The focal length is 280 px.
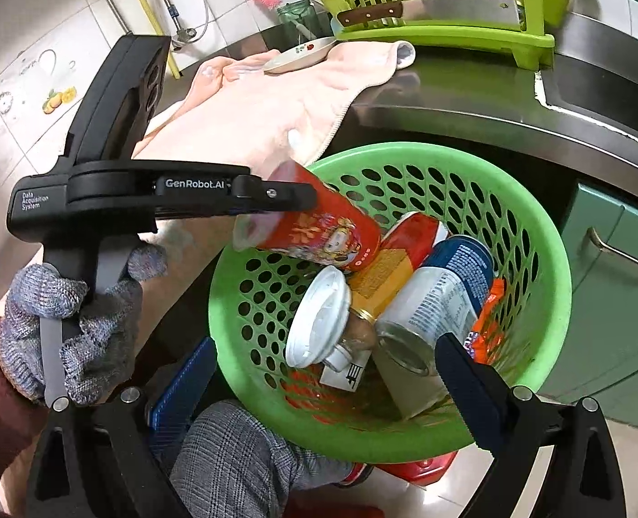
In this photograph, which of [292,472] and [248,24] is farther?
[248,24]

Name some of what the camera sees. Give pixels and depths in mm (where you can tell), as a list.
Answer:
- white lidded cup (319, 318)
- green perforated basket (547, 313): 123 mm
- red printed paper cup (319, 226): 196 mm
- lime dish rack (453, 36): 283 mm
- steel counter (483, 99): 224 mm

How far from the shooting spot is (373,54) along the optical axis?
0.347 meters

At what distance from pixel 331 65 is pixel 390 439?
480 mm

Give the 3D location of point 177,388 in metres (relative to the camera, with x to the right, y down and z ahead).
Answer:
(-0.045, 0.041, 0.074)

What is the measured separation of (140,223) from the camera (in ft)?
0.394

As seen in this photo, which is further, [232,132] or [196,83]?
[196,83]

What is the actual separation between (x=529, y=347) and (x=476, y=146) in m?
0.202

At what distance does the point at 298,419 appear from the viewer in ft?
0.440

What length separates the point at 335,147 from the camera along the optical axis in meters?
0.342

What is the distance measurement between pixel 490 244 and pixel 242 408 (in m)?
0.307

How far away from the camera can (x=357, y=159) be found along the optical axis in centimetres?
26.9

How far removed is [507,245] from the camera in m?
0.207

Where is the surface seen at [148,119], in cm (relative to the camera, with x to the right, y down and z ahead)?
(-11.8, -9.6, 14.9)

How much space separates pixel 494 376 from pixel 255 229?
0.151 meters

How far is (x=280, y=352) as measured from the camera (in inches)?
9.39

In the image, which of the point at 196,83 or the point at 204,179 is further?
the point at 196,83

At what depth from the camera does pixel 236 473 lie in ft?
0.646
